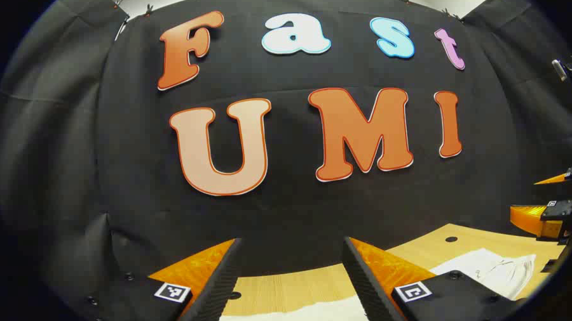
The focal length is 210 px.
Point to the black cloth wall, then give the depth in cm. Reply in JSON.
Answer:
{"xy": [292, 206], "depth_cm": 64.9}

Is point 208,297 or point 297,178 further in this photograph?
point 297,178

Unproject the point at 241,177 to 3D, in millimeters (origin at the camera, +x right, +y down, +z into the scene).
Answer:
(-138, 60, 624)

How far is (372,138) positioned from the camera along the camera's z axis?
638mm

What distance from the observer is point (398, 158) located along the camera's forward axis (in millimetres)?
645

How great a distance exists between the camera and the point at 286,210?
2.128 feet

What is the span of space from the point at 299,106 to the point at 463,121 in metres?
0.78

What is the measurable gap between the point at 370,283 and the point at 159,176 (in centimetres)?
72.9

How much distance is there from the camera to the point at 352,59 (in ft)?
2.05

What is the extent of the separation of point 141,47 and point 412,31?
1247 millimetres

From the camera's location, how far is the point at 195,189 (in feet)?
2.07

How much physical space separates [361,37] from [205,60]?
0.60 m

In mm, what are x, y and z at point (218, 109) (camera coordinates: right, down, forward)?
(-219, -186, 615)

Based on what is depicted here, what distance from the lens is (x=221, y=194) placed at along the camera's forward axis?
2.055 feet

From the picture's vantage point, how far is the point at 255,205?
64.5 centimetres

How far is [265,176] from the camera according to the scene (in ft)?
2.08

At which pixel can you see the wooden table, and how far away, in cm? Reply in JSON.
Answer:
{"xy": [292, 288], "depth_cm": 58.3}

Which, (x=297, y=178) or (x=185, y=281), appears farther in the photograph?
(x=297, y=178)
